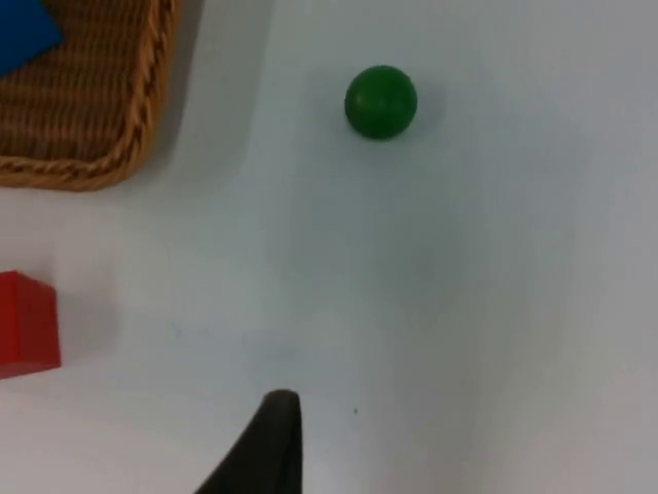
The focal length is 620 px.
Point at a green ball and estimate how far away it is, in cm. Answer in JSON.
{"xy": [380, 102], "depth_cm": 37.0}
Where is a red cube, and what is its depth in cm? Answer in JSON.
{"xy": [26, 321], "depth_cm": 33.5}
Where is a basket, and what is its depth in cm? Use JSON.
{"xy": [83, 124], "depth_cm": 39.2}
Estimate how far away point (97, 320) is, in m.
0.374
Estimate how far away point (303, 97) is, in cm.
41.4
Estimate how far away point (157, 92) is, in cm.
35.0
